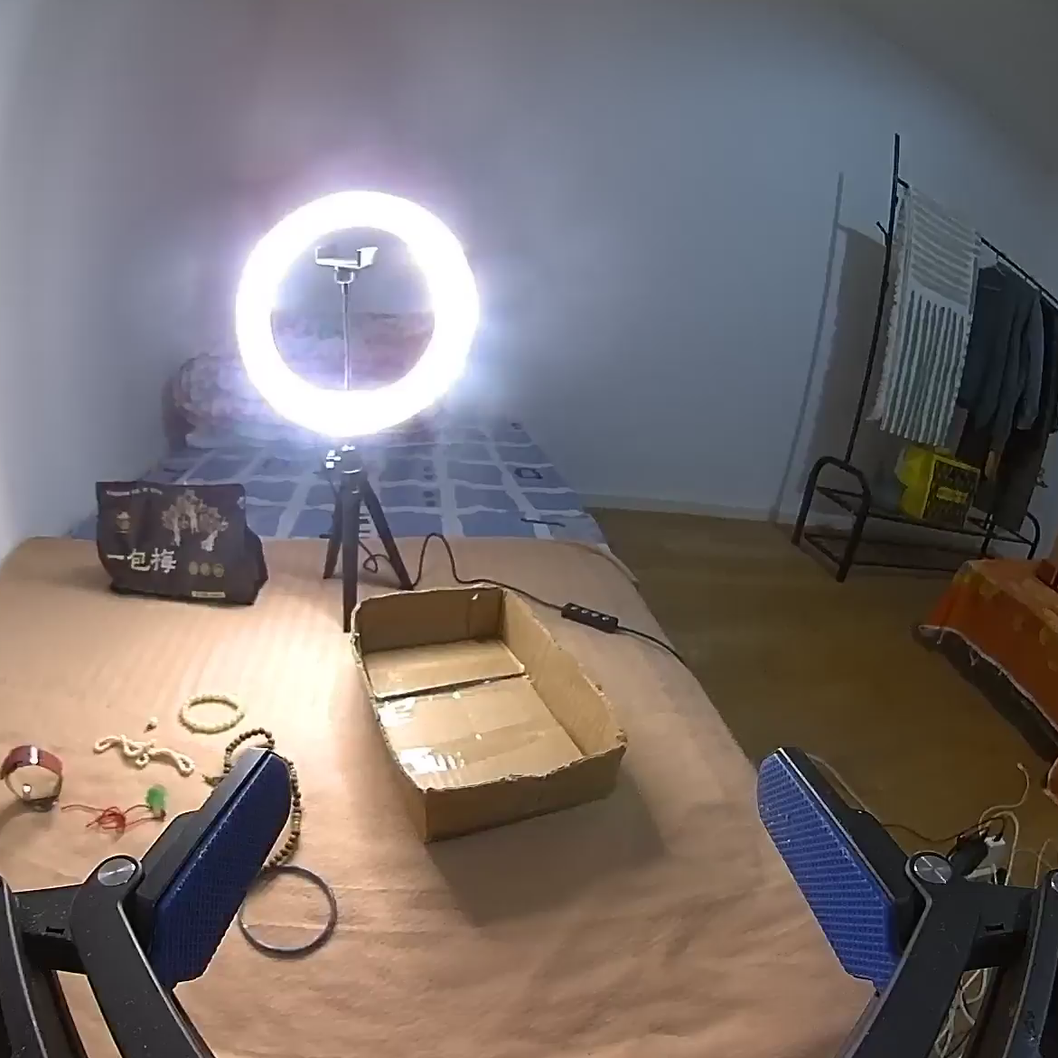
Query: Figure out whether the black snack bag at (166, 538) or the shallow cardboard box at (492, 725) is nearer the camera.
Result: shallow cardboard box
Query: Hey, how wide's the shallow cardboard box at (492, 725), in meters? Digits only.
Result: 0.182
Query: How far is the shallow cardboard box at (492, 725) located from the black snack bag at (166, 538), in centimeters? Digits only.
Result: 46.0
